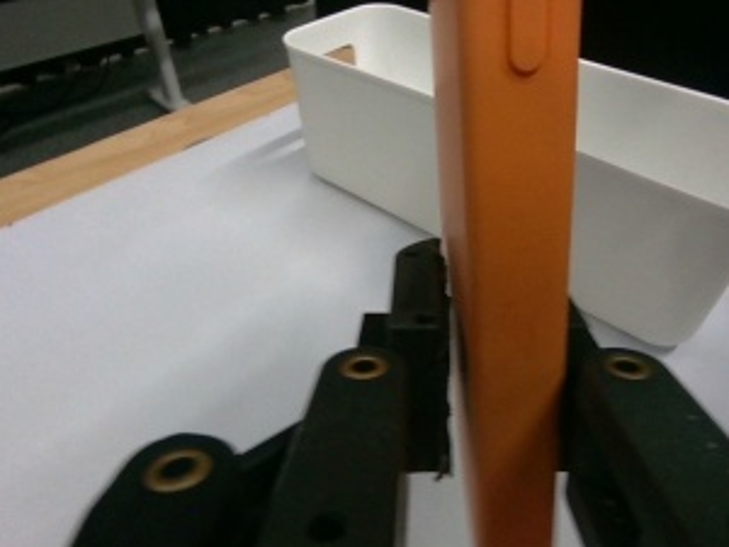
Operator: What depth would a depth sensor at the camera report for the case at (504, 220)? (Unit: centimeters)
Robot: 6.8 centimeters
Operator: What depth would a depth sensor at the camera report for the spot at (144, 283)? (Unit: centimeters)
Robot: 30.7 centimeters
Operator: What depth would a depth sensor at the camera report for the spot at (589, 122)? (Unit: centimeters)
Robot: 30.0 centimeters
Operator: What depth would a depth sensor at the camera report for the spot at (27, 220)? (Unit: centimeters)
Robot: 35.3 centimeters
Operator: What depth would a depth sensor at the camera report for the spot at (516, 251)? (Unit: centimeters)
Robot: 7.0 centimeters
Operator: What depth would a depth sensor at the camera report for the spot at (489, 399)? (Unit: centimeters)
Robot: 7.8 centimeters
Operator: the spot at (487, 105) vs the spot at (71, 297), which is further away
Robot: the spot at (71, 297)
